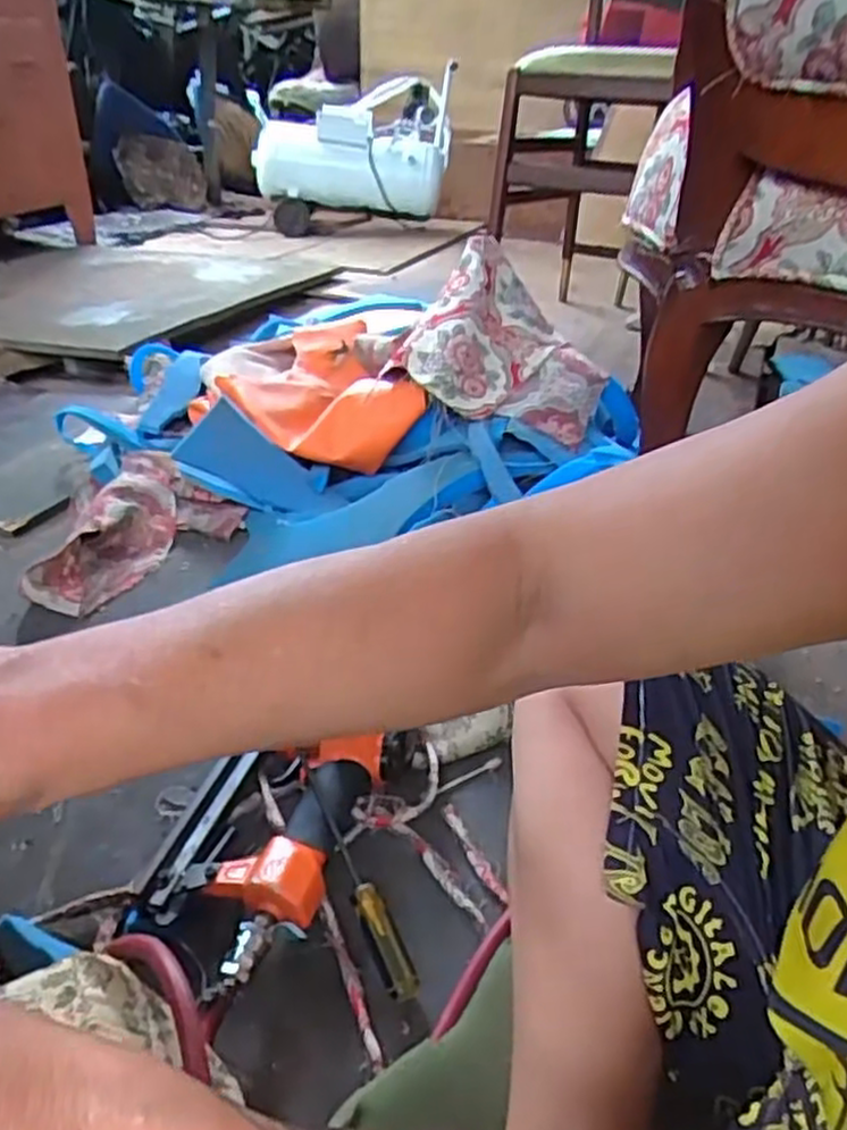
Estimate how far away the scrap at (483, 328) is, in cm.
98.2
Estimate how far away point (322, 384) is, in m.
1.03
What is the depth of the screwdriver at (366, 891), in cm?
58.7
